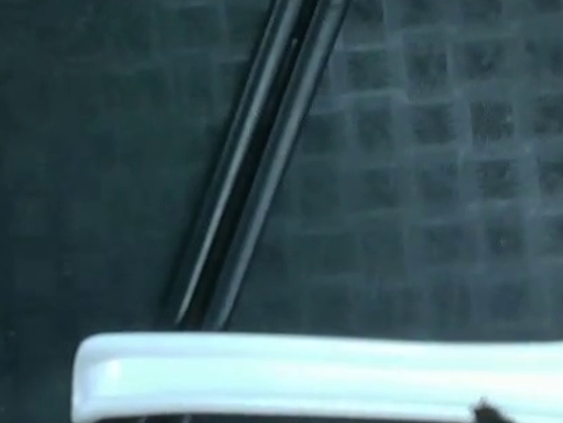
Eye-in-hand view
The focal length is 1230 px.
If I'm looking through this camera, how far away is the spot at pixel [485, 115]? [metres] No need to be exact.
Looks like 0.23 metres.
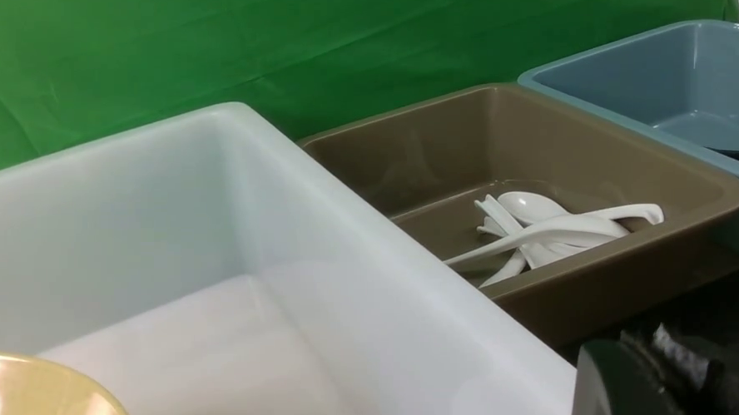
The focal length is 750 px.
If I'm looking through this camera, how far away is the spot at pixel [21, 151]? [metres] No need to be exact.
Looks like 0.56 metres.
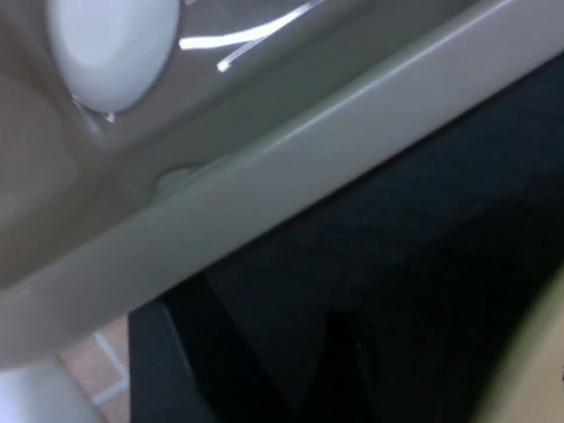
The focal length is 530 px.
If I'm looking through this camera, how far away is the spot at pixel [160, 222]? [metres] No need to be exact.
Looks like 0.09 metres.
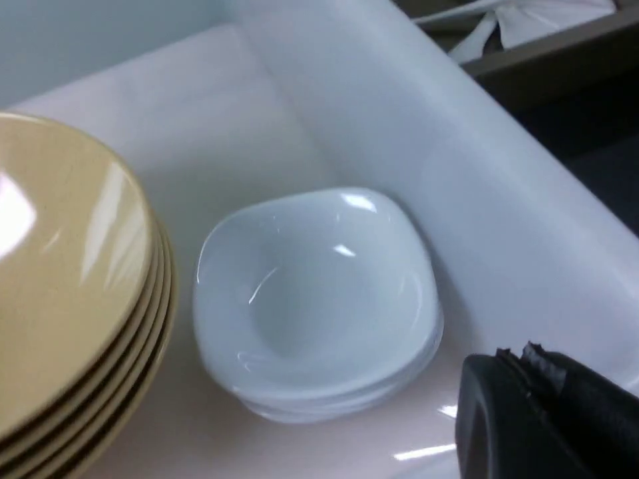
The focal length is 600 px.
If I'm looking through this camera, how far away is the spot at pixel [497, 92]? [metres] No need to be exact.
Looks like 0.39 metres.
